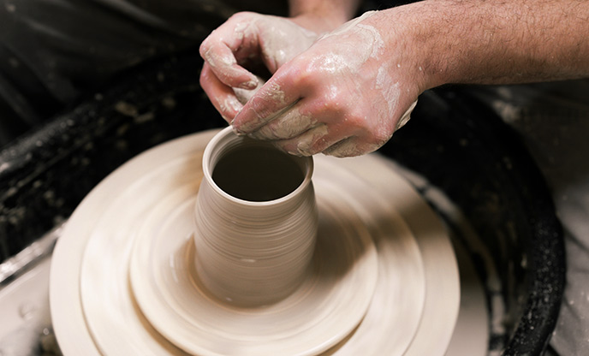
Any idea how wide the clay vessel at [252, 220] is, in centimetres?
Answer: Roughly 9.4 centimetres.
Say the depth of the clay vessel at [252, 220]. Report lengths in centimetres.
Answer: Roughly 60.1 centimetres.
